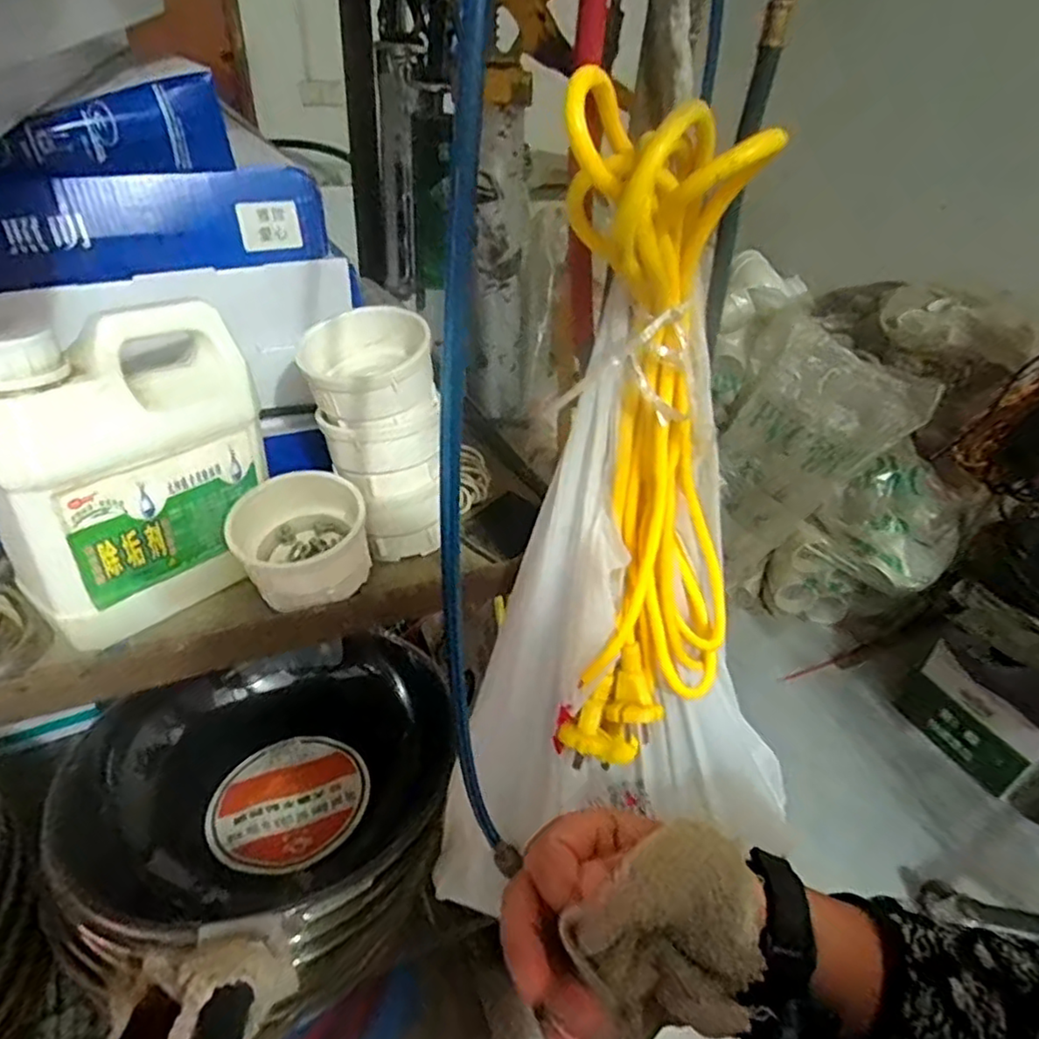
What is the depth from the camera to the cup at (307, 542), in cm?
41.4
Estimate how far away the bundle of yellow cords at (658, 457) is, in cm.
35.1
